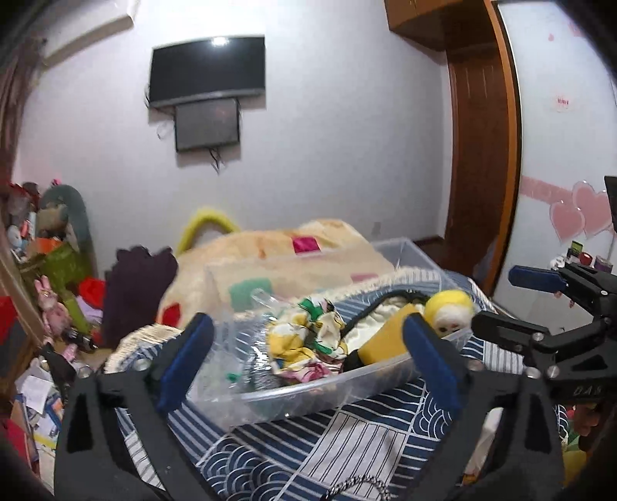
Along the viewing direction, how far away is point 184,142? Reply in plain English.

It's 3.7 ft away.

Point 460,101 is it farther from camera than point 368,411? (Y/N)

Y

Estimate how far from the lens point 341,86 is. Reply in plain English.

About 4.4 ft from the camera.

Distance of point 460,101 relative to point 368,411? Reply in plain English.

I'd say 7.9 ft.

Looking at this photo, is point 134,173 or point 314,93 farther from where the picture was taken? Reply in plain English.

That would be point 314,93.

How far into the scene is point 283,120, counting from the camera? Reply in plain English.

4.4 ft or so.

